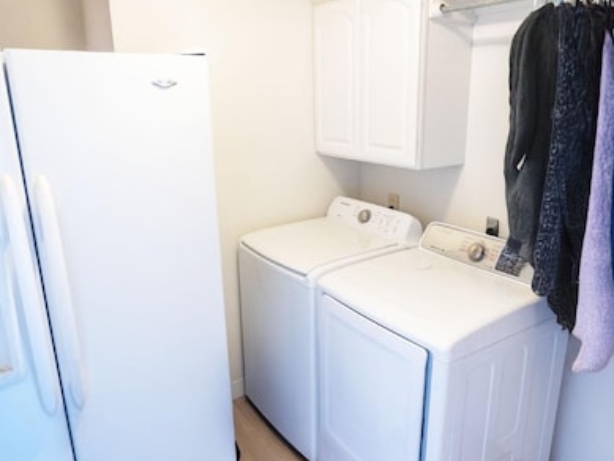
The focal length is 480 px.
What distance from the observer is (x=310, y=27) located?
2542 mm

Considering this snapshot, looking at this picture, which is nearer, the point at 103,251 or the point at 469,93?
the point at 103,251

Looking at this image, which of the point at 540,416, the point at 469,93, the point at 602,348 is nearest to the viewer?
the point at 602,348

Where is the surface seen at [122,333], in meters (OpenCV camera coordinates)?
(-0.57, 0.32, 1.49)

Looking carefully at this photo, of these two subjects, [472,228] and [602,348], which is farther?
[472,228]

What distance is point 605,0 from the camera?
1224mm

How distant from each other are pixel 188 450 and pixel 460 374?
983 mm

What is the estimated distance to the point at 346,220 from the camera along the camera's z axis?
2609 mm

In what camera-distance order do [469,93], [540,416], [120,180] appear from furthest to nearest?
[469,93], [540,416], [120,180]

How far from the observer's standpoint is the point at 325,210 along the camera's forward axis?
9.28 feet

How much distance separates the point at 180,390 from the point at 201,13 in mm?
1657

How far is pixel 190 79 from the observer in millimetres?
1461

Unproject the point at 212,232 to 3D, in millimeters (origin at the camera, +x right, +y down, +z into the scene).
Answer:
(-310, 9, 1589)

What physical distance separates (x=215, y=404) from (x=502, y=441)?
103cm

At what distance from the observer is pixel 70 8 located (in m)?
2.36

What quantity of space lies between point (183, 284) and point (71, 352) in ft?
1.21

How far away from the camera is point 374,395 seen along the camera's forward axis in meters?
1.65

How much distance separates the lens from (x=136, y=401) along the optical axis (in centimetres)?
156

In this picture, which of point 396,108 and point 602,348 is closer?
point 602,348

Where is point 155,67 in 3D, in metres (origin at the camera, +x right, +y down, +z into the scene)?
(-0.44, -0.47, 1.41)

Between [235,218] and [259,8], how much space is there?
105 cm

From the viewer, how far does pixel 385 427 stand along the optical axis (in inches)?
63.8

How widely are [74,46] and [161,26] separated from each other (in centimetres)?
56
